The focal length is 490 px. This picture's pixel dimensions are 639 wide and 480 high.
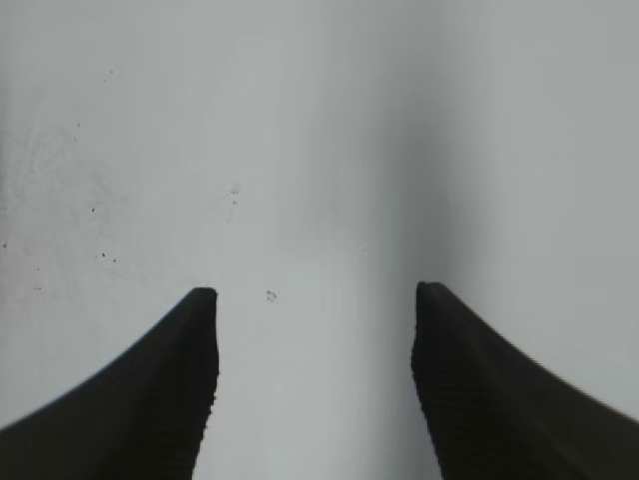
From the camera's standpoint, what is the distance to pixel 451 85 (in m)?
0.367

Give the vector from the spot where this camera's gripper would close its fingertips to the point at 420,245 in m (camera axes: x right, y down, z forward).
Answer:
(0.074, -0.008, 0.240)

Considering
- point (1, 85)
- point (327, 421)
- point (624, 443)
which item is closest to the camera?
point (624, 443)

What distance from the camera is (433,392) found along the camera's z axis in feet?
0.345

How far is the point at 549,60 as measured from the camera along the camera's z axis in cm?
36.3

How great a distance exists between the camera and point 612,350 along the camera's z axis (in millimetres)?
349

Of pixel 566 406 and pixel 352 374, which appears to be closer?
pixel 566 406

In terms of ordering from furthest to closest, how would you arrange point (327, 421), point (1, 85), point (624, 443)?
point (1, 85) > point (327, 421) > point (624, 443)

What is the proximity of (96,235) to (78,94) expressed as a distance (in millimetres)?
111

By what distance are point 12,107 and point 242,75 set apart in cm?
18.3

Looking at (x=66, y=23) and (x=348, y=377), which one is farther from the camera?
(x=66, y=23)

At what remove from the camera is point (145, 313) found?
37.0cm

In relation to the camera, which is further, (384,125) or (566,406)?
(384,125)

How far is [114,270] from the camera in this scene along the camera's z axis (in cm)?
37.4

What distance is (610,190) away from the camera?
355 mm

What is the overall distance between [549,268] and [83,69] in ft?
1.255

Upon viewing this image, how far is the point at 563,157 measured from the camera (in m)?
0.358

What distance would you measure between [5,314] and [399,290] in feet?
0.984

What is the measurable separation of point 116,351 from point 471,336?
34.1cm

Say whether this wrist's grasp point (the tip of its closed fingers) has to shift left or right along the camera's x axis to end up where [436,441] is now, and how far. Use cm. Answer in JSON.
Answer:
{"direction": "right", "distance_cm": 2.6}

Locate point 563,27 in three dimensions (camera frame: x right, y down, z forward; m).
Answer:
(0.178, -0.143, 0.364)

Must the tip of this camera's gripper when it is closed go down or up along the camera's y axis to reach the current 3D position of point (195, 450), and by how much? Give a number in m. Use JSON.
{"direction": "down", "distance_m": 0.022}

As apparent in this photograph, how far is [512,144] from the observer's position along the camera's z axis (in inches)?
14.22

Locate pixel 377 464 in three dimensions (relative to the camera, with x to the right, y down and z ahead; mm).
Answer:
(40, 174, 355)

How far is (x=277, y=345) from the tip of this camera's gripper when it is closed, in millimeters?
253

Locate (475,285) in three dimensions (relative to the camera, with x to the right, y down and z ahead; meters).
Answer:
(0.112, 0.046, 0.357)
